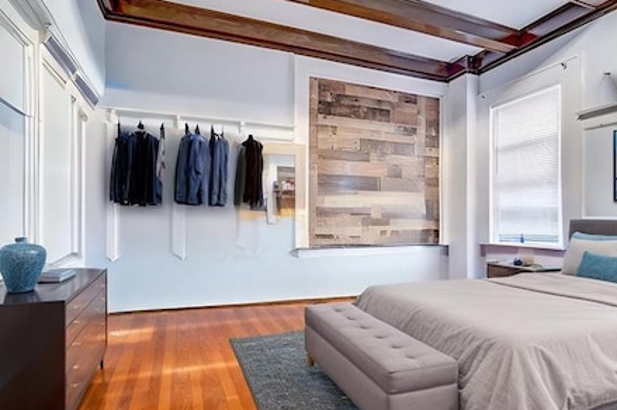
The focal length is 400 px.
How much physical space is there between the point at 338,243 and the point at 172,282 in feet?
6.65

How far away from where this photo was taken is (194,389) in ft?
8.40

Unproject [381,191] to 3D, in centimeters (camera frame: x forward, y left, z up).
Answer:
(546, -103, 18)

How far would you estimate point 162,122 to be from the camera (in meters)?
4.68

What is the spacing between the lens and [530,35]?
4489mm

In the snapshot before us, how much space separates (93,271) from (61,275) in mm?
401

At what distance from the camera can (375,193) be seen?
543cm

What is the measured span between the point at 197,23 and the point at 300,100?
1.38 m

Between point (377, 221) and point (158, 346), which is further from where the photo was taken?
point (377, 221)

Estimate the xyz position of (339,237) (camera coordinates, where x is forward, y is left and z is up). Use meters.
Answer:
(5.21, -0.42, -0.44)

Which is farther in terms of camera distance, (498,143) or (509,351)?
(498,143)

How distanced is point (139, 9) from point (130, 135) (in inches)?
50.7

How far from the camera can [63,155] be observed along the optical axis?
357cm

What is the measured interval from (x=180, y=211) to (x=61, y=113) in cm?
154

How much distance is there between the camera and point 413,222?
18.4ft

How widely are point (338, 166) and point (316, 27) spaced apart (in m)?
1.65

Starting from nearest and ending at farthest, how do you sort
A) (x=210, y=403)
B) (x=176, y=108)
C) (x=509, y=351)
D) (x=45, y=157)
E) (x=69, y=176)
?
(x=509, y=351) < (x=210, y=403) < (x=45, y=157) < (x=69, y=176) < (x=176, y=108)

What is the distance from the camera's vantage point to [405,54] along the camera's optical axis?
17.6 ft

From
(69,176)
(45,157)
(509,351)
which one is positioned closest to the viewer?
(509,351)

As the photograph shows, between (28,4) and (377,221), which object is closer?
(28,4)

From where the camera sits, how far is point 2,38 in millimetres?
2398

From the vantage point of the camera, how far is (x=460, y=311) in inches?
83.7

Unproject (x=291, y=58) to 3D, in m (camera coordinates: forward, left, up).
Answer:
(5.08, 0.18, 1.81)
